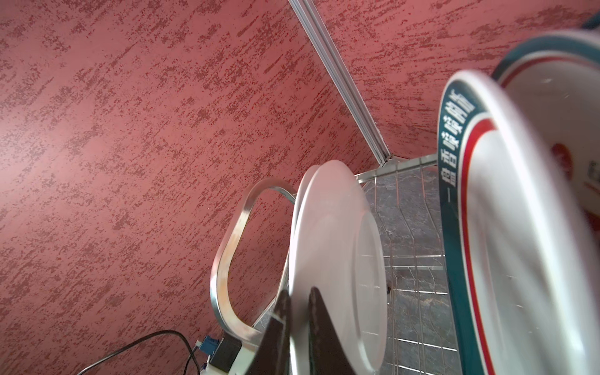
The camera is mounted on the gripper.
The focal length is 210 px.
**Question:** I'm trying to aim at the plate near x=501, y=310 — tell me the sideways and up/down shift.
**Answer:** 13.9 cm to the right / 4.8 cm down

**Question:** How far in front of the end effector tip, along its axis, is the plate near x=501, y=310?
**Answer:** 2.7 cm

